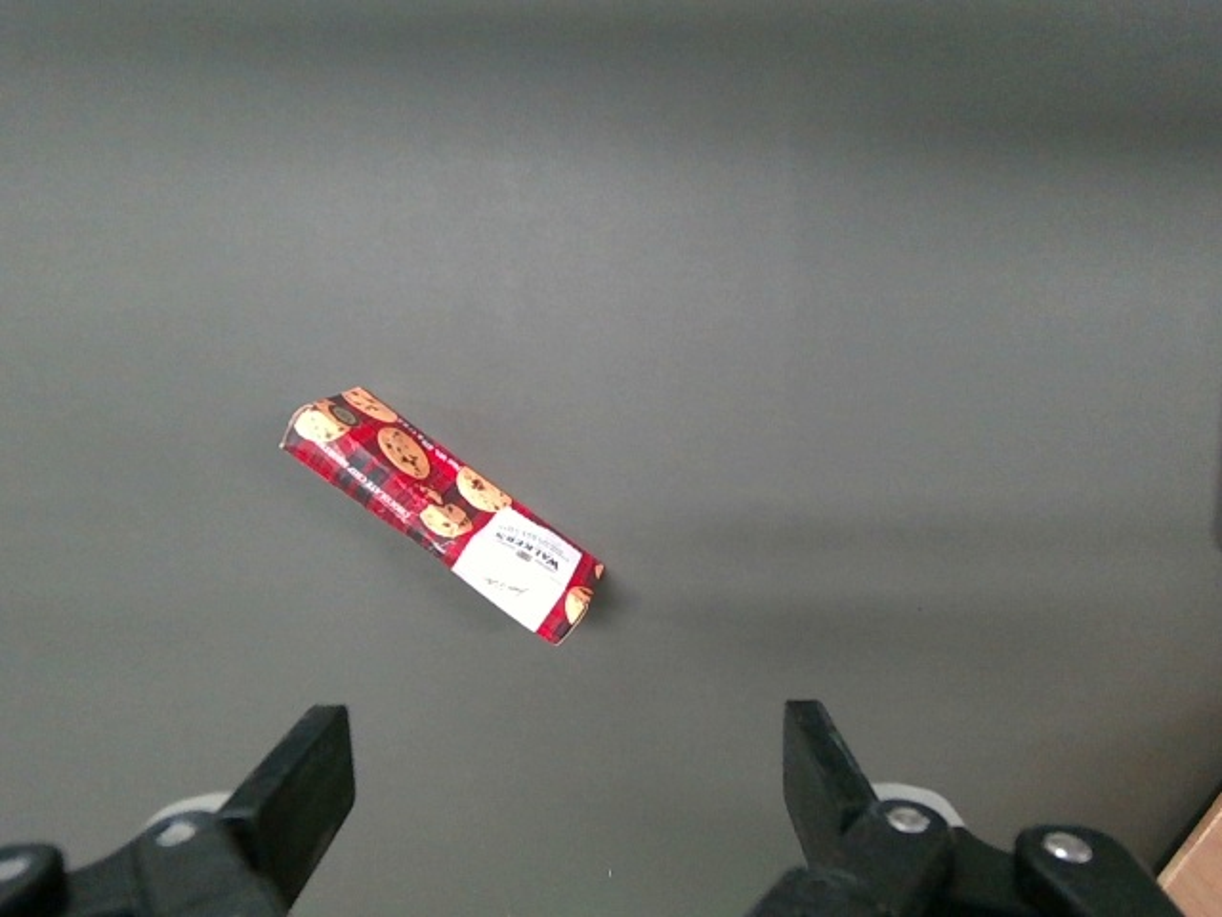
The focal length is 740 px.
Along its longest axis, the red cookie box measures 236mm.
